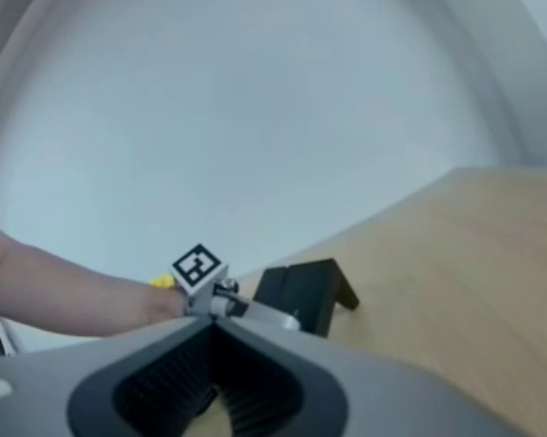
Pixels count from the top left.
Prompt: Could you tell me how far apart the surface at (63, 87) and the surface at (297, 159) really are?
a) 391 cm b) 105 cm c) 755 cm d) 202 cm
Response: b

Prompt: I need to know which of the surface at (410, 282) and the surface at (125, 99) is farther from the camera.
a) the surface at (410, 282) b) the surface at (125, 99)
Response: b

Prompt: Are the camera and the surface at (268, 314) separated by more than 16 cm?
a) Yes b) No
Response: a

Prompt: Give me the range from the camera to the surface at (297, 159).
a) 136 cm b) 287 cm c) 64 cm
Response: c

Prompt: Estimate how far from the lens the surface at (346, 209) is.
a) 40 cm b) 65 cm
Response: b

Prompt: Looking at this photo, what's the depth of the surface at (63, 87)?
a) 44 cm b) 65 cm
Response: b

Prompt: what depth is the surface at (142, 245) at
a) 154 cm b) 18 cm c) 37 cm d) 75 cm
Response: d

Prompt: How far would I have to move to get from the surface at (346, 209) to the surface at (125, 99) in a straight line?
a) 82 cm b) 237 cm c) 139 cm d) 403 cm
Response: a

